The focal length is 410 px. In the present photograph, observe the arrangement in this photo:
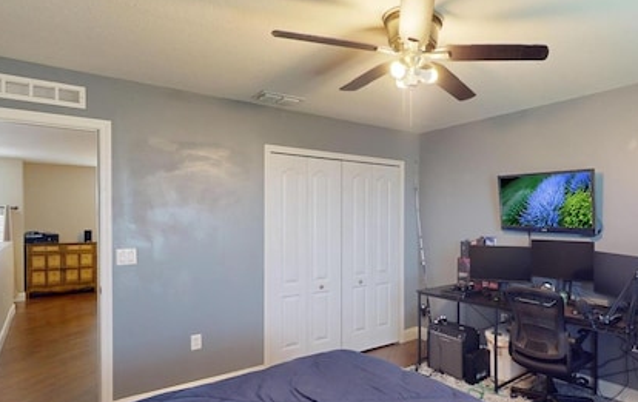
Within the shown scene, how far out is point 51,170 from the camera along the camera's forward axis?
28.3ft

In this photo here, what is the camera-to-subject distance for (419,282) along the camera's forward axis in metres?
4.68

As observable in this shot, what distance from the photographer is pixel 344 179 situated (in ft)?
14.0

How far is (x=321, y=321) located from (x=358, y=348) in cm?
57

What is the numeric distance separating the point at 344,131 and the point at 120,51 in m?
2.11

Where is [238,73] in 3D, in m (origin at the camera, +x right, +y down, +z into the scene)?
(-0.53, -0.89, 3.03)

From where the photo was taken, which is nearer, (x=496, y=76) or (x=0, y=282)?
(x=496, y=76)

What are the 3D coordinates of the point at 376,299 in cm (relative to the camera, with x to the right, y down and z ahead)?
(66, 109, 442)

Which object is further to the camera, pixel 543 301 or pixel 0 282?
pixel 0 282

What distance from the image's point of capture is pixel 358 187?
435 centimetres

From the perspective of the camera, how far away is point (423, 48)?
1919 mm

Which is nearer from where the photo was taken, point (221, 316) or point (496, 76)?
point (496, 76)

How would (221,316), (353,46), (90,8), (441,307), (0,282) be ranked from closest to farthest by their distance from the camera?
(353,46) → (90,8) → (221,316) → (441,307) → (0,282)

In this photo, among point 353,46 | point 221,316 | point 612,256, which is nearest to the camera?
point 353,46

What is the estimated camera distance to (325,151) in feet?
13.6

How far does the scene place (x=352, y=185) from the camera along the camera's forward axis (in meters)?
4.32

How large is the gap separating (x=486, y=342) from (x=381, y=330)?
1.18 meters

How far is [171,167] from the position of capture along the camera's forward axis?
3.47 m

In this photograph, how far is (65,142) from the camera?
601 cm

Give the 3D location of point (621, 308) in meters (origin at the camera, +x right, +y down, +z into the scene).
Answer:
(2.23, 0.79, 2.65)

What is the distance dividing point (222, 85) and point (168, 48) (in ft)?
2.19

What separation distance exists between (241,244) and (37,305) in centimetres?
540

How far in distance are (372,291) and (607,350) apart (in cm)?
229
